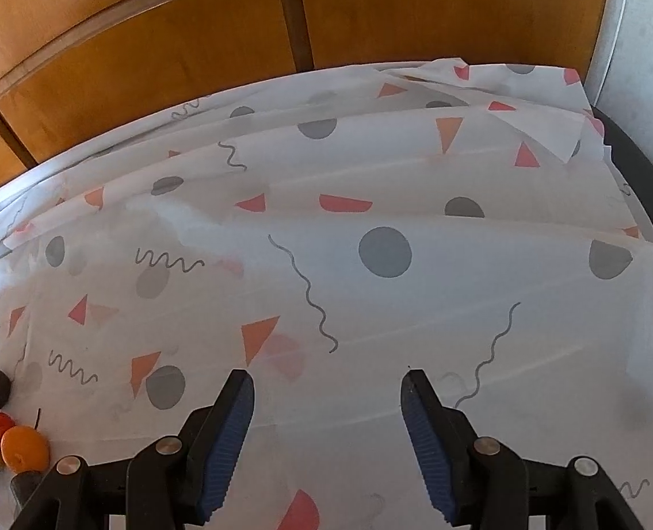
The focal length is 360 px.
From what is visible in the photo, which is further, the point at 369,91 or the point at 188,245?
the point at 369,91

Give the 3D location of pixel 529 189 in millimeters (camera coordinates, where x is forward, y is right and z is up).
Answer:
(243, 160, 61)

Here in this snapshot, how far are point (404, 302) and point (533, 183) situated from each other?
0.506 feet

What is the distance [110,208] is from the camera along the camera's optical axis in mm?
272

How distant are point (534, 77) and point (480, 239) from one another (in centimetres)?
19.3

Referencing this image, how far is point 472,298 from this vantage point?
0.193 m

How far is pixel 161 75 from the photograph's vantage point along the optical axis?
30.6 centimetres

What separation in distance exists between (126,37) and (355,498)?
426 millimetres

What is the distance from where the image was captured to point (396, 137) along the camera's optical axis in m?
0.259

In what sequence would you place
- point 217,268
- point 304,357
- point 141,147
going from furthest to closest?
point 141,147, point 217,268, point 304,357

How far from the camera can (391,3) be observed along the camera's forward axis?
27.7 cm

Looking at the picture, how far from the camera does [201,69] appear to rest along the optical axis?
0.313 m

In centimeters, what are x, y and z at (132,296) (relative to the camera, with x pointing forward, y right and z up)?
(24.2, -14.9, -2.3)

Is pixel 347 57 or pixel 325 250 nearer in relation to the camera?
pixel 325 250

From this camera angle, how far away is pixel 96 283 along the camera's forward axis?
253 mm

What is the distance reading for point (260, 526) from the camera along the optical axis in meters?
0.150

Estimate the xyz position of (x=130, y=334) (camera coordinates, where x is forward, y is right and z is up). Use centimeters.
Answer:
(22.5, -14.1, -4.9)

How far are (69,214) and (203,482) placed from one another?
31.4 centimetres

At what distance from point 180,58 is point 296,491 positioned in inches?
15.14

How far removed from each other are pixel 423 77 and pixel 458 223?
198mm

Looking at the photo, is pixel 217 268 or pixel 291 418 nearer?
pixel 291 418

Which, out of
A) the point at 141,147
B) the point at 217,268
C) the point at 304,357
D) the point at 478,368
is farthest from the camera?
the point at 141,147

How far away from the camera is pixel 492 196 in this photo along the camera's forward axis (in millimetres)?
245
